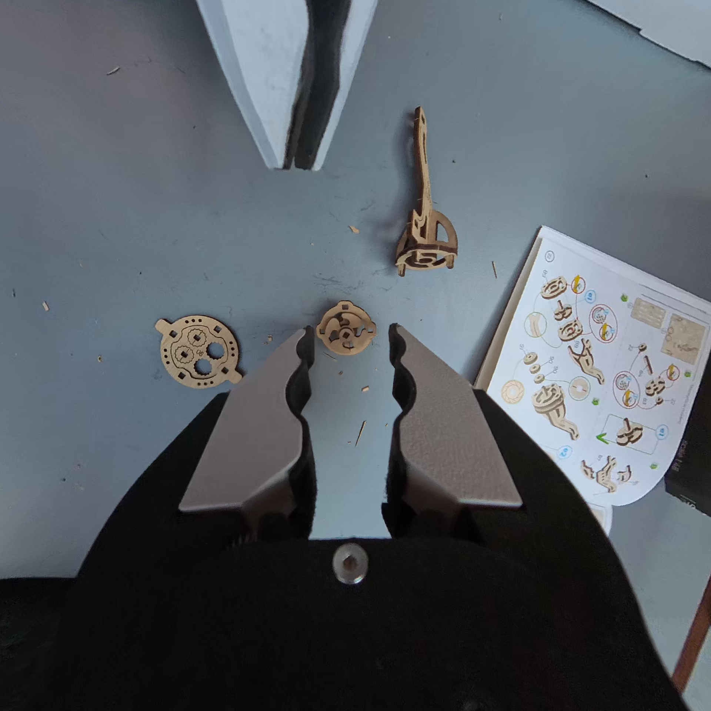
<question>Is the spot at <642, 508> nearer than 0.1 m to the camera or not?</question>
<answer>no</answer>
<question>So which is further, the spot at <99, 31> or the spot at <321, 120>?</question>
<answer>The spot at <99, 31> is further.</answer>
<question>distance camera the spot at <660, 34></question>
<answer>Roughly 0.156 m from the viewpoint.</answer>
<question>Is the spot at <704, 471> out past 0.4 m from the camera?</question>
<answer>no</answer>
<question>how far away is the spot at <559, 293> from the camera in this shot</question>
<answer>About 0.179 m from the camera.</answer>
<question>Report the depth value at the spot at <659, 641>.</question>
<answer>Around 0.258 m.</answer>
